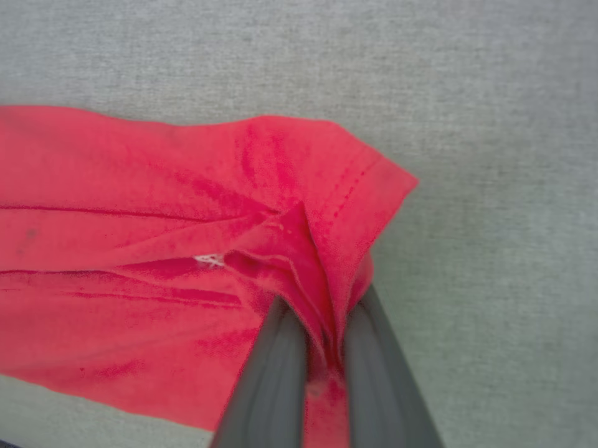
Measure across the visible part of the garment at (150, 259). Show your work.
Actual size ≈ 13.3 cm
Edge pixels: (125, 409), (173, 125)
Size in pixels = √((173 - 125)² + (409 - 125)²) = 288 px
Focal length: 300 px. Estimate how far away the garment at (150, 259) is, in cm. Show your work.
Depth = focal length · actual size / size in pixels = 300 · 13.3 / 288 = 13.9 cm
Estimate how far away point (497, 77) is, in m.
0.116
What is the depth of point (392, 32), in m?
0.121
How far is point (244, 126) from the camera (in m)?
0.125
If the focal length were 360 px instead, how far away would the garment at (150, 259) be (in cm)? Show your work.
Depth = focal length · actual size / size in pixels = 360 · 13.3 / 288 = 16.6 cm
